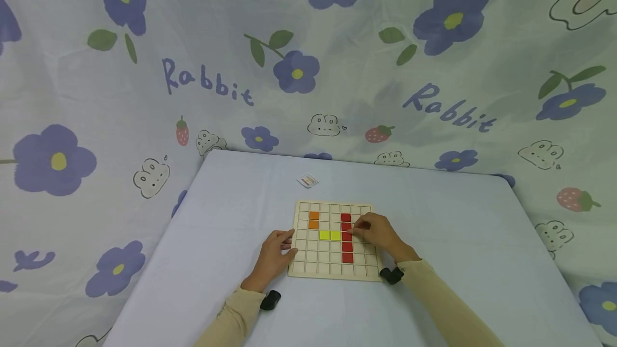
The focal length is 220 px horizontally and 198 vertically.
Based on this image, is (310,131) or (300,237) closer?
(300,237)

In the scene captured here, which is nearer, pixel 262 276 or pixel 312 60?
pixel 262 276

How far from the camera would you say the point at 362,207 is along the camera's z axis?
0.634 metres

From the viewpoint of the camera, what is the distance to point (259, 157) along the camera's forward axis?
0.747 metres

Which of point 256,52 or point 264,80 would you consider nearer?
point 256,52

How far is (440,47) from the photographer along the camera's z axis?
0.424 meters

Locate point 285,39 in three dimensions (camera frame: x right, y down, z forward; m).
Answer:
(-0.057, -0.302, 0.454)

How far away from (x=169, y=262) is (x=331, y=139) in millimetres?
539

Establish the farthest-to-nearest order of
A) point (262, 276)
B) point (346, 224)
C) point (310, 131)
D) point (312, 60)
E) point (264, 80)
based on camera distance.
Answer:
point (310, 131), point (346, 224), point (264, 80), point (312, 60), point (262, 276)

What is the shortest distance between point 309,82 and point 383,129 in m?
0.247

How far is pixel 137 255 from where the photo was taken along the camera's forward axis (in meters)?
0.496

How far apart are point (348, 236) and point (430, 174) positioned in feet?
1.205

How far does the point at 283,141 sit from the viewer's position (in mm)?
701

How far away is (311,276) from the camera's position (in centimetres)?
50.9

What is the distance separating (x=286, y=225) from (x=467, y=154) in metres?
0.588

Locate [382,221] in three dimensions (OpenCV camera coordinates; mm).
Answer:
(163, 127, 534)

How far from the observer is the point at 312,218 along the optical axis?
0.602 metres

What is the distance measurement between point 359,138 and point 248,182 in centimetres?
36.0

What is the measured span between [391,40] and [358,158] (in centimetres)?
38.9

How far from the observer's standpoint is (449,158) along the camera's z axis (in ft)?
2.297

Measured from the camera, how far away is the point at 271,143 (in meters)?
0.708

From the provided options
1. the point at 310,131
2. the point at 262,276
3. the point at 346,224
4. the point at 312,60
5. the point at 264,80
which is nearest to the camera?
the point at 262,276

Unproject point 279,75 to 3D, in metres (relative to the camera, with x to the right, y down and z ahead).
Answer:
(-0.079, -0.250, 0.512)
